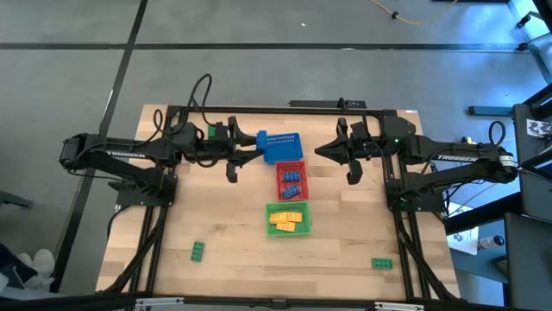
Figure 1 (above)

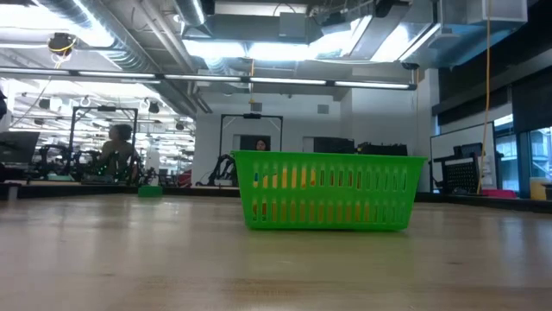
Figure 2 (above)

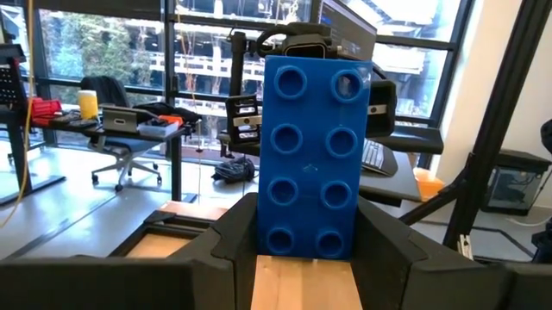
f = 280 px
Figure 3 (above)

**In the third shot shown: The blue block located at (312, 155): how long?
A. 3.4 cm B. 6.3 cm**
B.

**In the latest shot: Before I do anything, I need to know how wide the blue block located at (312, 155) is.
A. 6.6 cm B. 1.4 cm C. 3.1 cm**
C.

